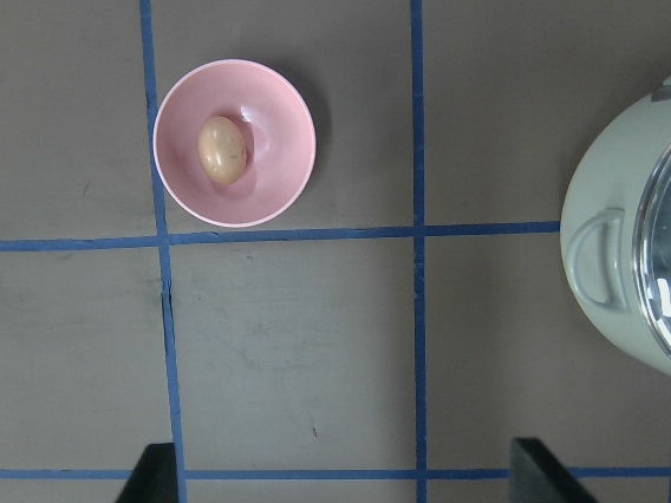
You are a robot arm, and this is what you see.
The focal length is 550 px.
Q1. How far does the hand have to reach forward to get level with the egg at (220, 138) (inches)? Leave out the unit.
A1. 12.5

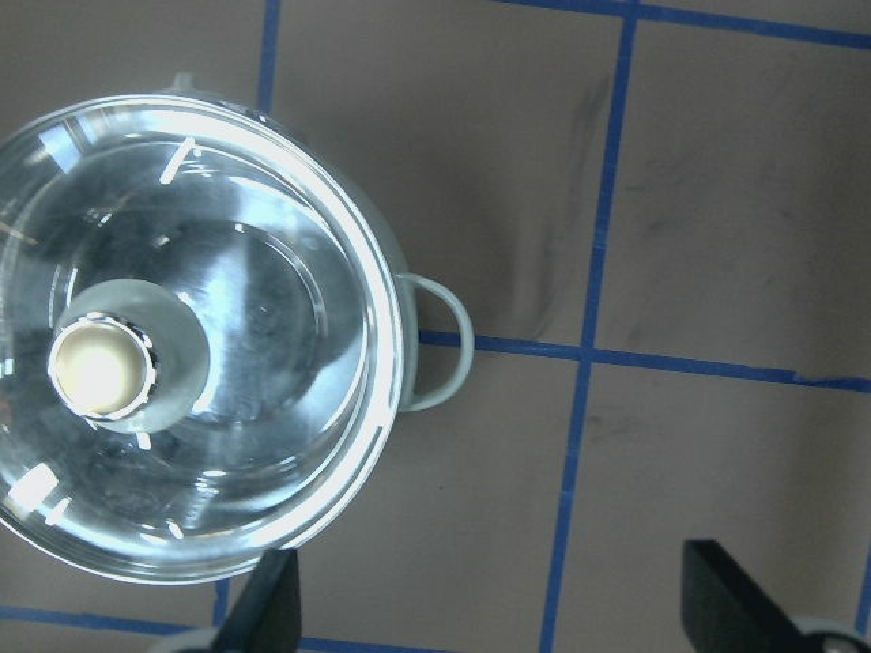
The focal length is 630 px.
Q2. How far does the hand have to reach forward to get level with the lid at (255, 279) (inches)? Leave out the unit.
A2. 9.5

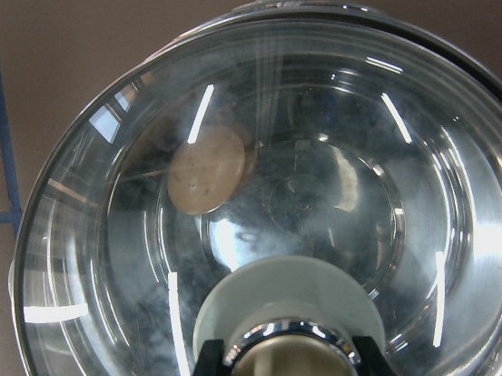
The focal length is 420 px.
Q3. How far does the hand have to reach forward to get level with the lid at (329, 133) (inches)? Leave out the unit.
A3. 4.1

